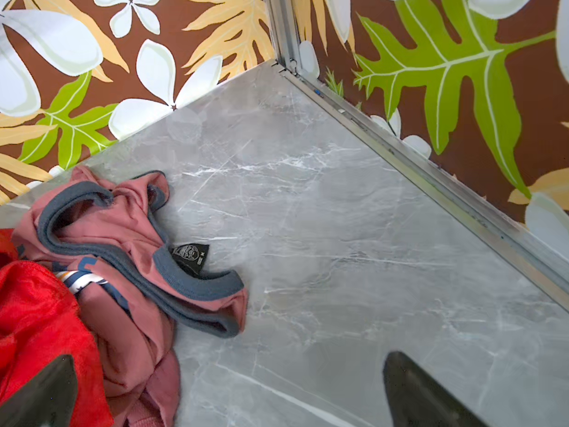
In this photo, does point (373, 372) lie less than 12 centimeters from the point the shot was taken from?
no
Give the depth of the dusty rose garment at (120, 262) relative to the camera. Report lengths in cm. Roughly is fine. Tell me briefly.
26 centimeters or so.
Please determine how far apart the dusty rose garment at (120, 262) and point (459, 350) are. Report lengths in cm. Roughly is fine. Tell me briefly.
About 26 centimeters apart.
How far is point (459, 350) from me, looking through this camera (cm)? Roughly is fine. Tell me briefly.
Looks like 24 centimeters.
Can you estimate how far point (274, 238) is from point (30, 397) (cm)? Roughly is fine. Tell me briefly.
Looks like 25 centimeters.
